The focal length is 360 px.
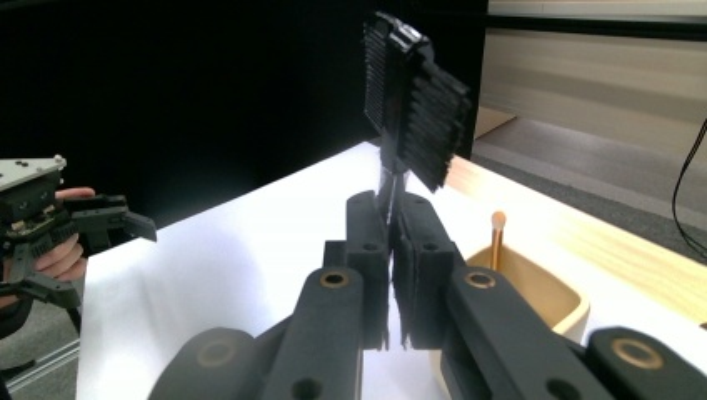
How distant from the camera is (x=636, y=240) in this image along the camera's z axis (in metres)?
0.422

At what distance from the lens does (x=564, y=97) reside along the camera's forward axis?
1398mm

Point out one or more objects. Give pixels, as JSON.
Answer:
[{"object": "cup", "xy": [532, 292]}]

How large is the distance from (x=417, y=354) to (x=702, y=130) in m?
1.274

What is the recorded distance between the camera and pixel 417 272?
0.076m

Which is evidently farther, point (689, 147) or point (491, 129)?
point (491, 129)

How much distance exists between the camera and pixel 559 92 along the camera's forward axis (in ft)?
4.614

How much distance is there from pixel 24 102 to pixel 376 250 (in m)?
1.165

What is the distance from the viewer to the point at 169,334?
1.289 ft

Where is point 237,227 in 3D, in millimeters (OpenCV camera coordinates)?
(-170, 42, 537)

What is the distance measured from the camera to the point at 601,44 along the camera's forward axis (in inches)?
48.05

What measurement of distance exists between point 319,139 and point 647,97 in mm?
1091

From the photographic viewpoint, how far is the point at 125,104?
3.147 ft

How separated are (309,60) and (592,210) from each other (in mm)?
1197

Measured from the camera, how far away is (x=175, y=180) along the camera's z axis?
3.605 ft

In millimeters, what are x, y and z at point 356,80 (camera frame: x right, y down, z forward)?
(11, -403, 1237)

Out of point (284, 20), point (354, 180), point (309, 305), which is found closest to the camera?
point (309, 305)

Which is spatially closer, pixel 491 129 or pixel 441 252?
pixel 441 252
